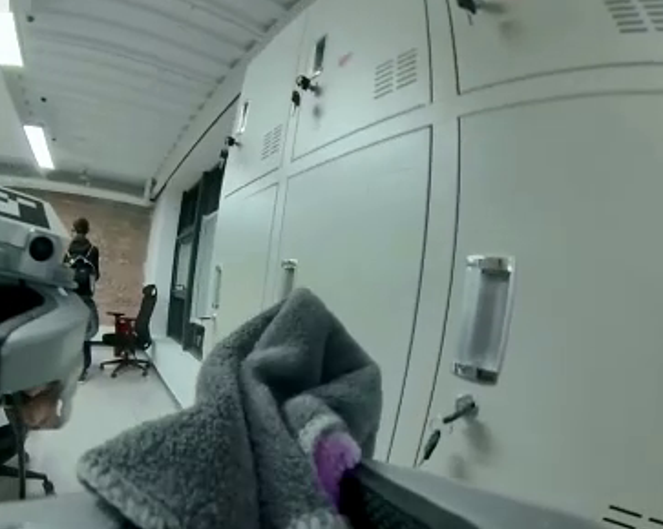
### camera distance: the surface at (523, 130) less than the cloth at pixel (251, 396)?
No.

### camera distance: the surface at (179, 196) less than the surface at (417, 230)?
No.

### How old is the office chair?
Can't tell from the photo.

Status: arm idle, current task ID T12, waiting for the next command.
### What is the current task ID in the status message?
T12

### Camera distance of the surface at (176, 247)?
3.77 m.

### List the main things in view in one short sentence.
There are pale metal lockers with keys, a grey fuzzy cloth, an office chair, a standing person, windows and ceiling lights.

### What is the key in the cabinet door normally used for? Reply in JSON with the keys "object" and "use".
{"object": "key", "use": "locking and unlocking the cabinet door"}

### From the camera, how far is the surface at (174, 349)?
3.07 m.

